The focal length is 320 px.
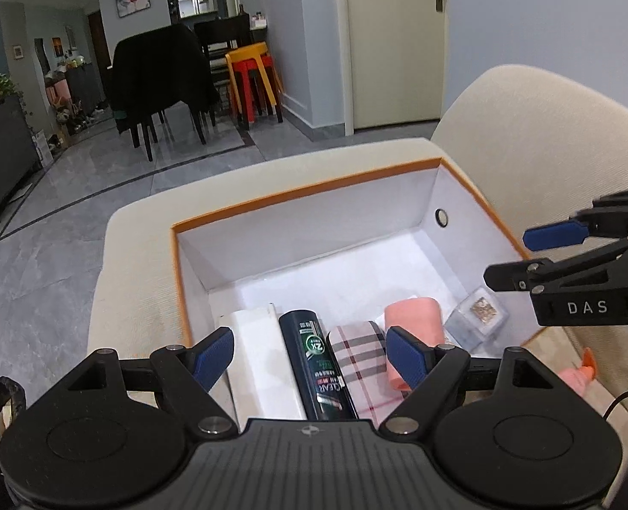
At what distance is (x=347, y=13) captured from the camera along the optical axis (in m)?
1.35

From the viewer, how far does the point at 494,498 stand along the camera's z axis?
0.115 ft

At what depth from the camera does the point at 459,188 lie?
311 mm

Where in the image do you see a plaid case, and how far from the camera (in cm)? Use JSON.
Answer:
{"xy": [357, 355], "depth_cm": 27.8}

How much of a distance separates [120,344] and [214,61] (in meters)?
2.44

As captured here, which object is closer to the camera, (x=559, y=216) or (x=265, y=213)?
(x=265, y=213)

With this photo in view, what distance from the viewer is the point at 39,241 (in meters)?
1.30

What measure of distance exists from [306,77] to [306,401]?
5.771ft

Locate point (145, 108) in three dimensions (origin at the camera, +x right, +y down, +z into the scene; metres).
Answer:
(-1.016, -0.885, 1.592)

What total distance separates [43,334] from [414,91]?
2347 mm

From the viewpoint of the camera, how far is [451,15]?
2.039ft

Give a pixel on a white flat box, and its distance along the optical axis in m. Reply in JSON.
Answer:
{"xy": [261, 355], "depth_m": 0.280}

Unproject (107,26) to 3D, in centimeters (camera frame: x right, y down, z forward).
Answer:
(-258.5, -288.3, 259.8)

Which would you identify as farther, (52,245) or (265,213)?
(52,245)

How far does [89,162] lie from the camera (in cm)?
212.7

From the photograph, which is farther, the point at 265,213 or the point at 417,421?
the point at 265,213

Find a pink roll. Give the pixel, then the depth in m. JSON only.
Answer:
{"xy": [415, 317], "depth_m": 0.268}

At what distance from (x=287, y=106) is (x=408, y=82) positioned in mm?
853

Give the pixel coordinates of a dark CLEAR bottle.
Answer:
[318,360]

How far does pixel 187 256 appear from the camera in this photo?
29.8cm

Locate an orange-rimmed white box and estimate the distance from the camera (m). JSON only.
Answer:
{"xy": [308, 191], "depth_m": 0.295}

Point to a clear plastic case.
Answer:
(476, 315)

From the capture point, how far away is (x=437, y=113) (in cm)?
197.9
